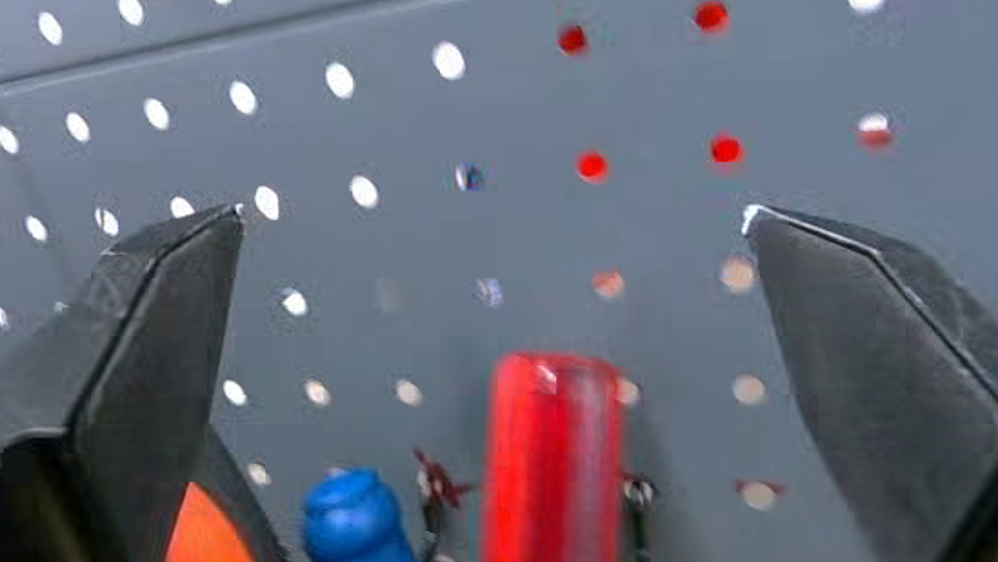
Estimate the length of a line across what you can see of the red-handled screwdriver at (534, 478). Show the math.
Actual size ≈ 2.8 cm
Edges: (485, 476), (619, 483)
Size in pixels = √((619 - 485)² + (483 - 476)²) = 134 px
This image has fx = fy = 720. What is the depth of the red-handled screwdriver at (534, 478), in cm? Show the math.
Depth = focal length × actual size / size in pixels = 720 × 2.8 / 134 = 15.0 cm
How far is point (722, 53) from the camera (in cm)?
13.7
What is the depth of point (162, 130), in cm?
18.3
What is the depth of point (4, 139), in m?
0.20
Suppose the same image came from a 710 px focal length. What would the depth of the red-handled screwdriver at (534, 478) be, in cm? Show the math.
Depth = focal length × actual size / size in pixels = 710 × 2.8 / 134 = 14.8 cm
